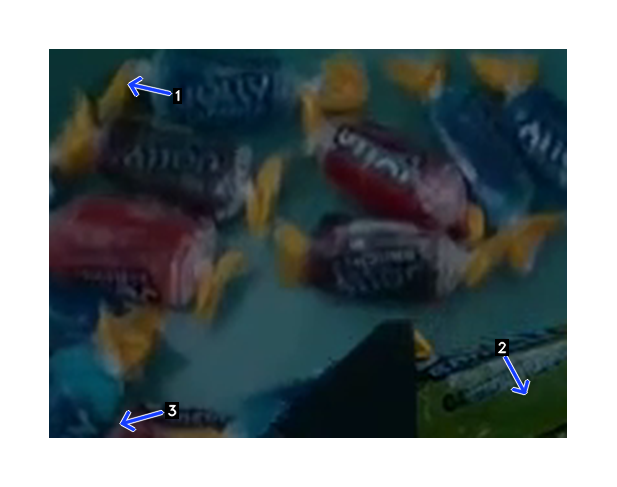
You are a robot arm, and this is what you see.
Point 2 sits 0.094 m from the camera.
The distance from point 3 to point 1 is 0.069 m.
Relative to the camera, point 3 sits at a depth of 0.163 m.
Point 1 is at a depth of 0.182 m.
